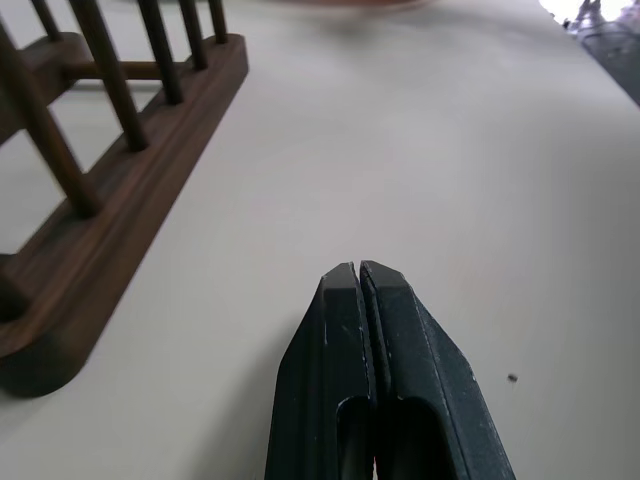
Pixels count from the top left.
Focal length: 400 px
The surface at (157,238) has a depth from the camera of 15 cm.
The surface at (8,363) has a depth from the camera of 9 cm.
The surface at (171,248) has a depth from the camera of 15 cm.
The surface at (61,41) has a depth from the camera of 23 cm.
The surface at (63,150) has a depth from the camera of 11 cm.
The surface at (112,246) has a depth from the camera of 12 cm.
